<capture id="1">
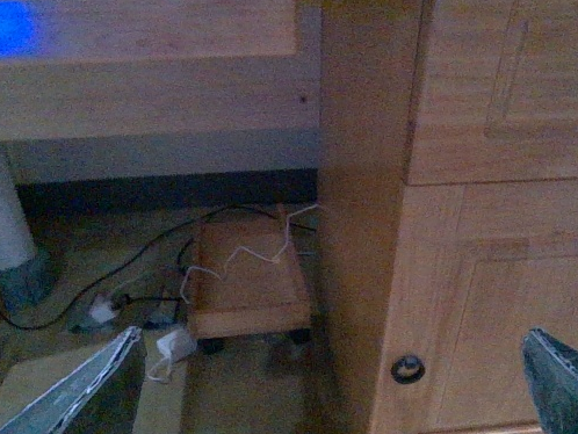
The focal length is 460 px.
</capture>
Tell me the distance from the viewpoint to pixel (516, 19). About 36.5 centimeters
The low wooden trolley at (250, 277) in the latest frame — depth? About 112.5 centimeters
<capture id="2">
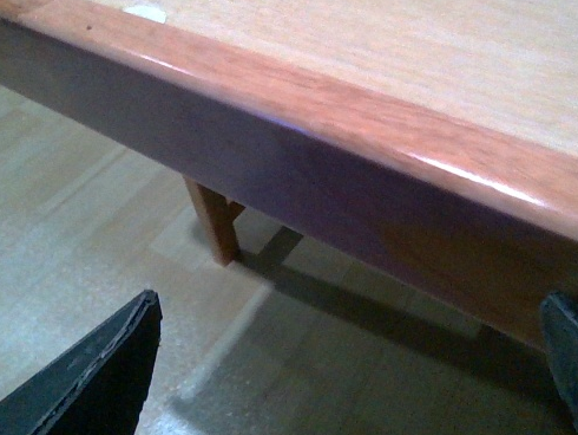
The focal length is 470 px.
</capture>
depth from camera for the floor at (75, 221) About 108.7 centimeters
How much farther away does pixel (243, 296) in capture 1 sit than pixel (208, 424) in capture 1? About 18.1 centimeters
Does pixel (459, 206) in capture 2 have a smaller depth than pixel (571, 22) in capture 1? Yes
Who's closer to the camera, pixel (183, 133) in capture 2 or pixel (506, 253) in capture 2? Pixel (506, 253) in capture 2
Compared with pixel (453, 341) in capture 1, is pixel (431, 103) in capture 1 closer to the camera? Yes
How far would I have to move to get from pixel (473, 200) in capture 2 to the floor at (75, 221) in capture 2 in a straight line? About 112.5 centimeters
